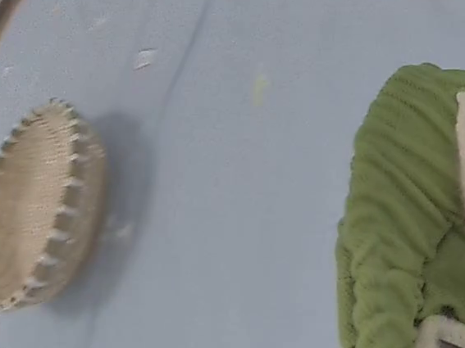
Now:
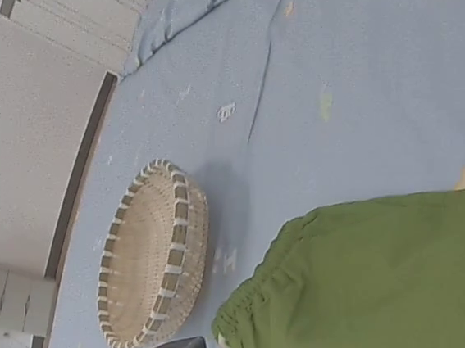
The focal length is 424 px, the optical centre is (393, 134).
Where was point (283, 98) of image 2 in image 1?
[212, 64]
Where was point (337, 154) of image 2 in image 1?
[262, 146]
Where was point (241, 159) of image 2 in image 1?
[152, 119]
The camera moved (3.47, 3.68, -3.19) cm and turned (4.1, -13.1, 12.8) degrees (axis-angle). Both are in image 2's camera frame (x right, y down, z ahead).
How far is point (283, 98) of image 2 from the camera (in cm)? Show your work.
Same point in image 1: (212, 64)
Lens distortion: too large to triangulate
Depth ≈ 55.2 cm
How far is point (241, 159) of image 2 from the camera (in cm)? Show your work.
Same point in image 1: (152, 119)
Lens distortion: too large to triangulate
Depth ≈ 56.1 cm
